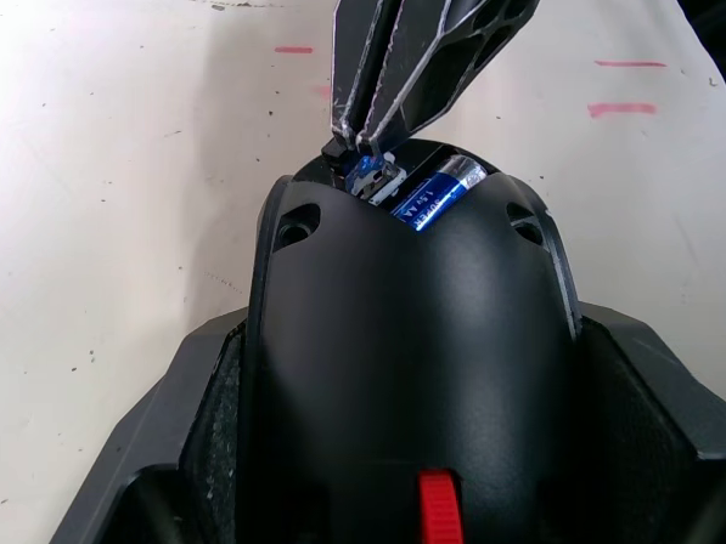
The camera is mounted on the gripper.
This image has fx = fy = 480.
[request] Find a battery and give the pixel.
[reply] (435, 194)
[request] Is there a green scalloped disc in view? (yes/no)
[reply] No
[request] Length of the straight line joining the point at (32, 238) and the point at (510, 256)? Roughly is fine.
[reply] 4 inches
